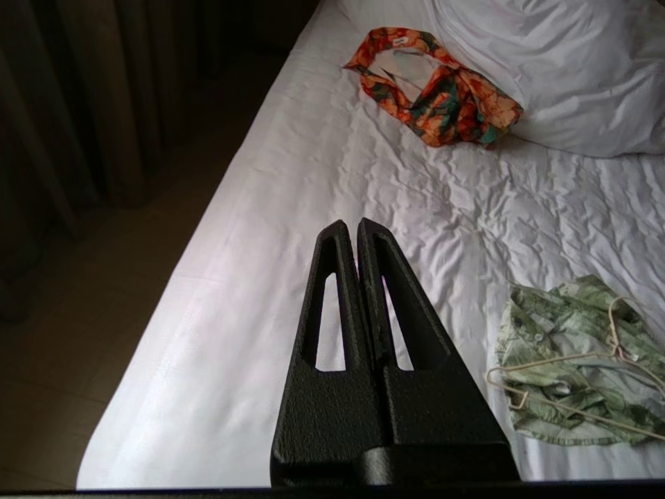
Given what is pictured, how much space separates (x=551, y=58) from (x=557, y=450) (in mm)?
855

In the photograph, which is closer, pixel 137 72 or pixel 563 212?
pixel 563 212

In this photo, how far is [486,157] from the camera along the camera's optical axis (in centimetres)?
109.5

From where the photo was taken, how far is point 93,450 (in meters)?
0.562

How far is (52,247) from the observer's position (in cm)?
138.4

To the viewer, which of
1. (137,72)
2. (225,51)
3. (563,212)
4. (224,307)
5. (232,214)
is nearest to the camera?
(224,307)

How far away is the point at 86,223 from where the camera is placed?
4.801 feet

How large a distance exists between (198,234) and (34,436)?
0.736 metres

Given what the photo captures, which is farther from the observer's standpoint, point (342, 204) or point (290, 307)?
point (342, 204)

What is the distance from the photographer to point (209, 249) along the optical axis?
77.8cm

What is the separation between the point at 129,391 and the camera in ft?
2.027

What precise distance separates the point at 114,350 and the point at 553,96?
51.70 inches

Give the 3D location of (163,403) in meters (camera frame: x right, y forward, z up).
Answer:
(-0.239, 0.612, -0.216)

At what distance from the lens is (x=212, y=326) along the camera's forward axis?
69.0cm

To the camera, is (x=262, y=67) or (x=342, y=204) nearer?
(x=342, y=204)

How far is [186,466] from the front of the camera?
572 mm

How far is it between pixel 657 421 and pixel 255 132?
35.86 inches

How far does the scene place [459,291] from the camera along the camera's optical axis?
0.835 metres

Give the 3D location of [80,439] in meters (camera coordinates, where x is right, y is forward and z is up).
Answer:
(-0.628, 1.064, -0.471)

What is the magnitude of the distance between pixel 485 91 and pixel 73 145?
106.8cm

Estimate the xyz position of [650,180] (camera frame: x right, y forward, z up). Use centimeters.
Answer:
(78.7, 113.9, 17.1)

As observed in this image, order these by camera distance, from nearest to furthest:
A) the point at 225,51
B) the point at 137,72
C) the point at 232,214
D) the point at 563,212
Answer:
the point at 232,214 → the point at 563,212 → the point at 137,72 → the point at 225,51

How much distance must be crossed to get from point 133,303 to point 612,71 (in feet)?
4.578
